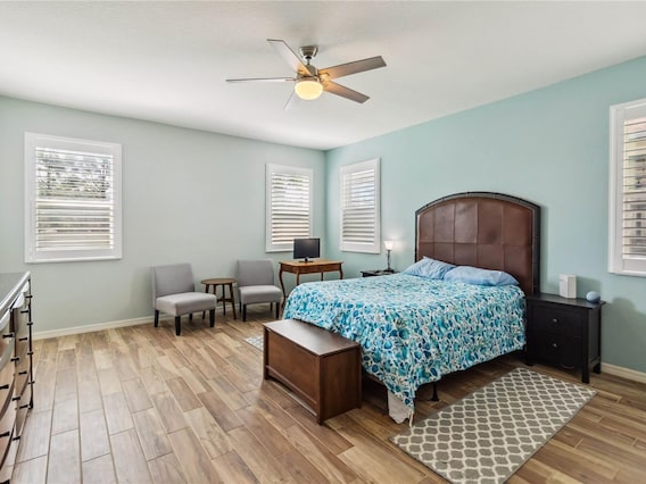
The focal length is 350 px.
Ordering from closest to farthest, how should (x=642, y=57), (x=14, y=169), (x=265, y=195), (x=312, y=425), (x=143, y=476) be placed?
(x=143, y=476) < (x=312, y=425) < (x=642, y=57) < (x=14, y=169) < (x=265, y=195)

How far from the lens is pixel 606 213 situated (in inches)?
131

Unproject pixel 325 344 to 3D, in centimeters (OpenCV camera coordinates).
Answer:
(2, 79, 266)

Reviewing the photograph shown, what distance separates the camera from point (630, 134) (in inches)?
125

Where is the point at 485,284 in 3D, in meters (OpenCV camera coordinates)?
(1.75, 0.46, 3.77)

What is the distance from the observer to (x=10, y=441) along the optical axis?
1.84 metres

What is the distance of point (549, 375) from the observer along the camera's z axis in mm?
3277

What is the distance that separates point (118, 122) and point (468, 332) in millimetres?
4989

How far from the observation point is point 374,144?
5.80 m

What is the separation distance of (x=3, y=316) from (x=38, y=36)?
7.70 ft

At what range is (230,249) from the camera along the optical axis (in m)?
5.74

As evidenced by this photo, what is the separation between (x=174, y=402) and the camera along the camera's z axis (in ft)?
9.01

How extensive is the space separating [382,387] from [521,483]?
1.26 metres

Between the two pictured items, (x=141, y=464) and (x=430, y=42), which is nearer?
(x=141, y=464)

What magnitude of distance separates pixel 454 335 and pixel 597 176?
2.18 metres

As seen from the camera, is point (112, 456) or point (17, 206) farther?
point (17, 206)

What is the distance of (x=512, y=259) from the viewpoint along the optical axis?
3.96 metres

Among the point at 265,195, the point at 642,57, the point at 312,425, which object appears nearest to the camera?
the point at 312,425

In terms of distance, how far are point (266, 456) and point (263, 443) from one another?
132 mm

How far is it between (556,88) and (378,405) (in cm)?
365

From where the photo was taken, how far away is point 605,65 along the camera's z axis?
10.7 ft

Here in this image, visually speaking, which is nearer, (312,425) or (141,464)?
(141,464)

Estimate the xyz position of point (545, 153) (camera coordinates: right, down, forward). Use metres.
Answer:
(2.40, -0.95, 3.77)
